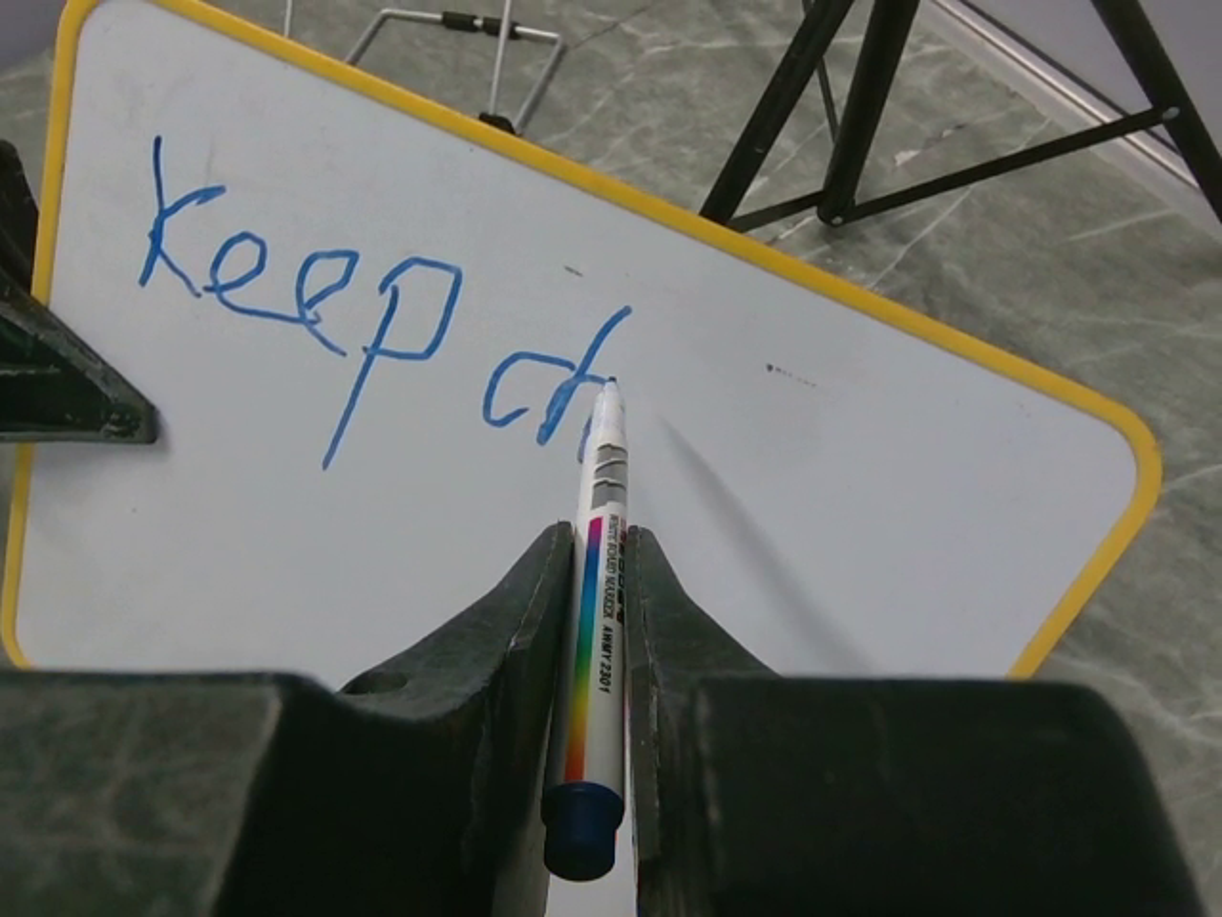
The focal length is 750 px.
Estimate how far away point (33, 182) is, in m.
0.537
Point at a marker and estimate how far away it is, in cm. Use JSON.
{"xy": [583, 797], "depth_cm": 8.9}
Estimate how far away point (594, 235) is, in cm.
22.0
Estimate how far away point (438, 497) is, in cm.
25.1
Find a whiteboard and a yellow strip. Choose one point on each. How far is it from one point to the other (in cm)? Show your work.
Whiteboard: pixel (371, 300), depth ~ 23.8 cm
Yellow strip: pixel (482, 132), depth ~ 21.7 cm
Offset in the image plane ~ 5.9 cm
Depth offset = 23.8 - 21.7 = 2.1 cm
Straight-line distance = sqrt(offset in the image plane**2 + depth offset**2) = sqrt(5.9**2 + 2.1**2) = 6.3 cm
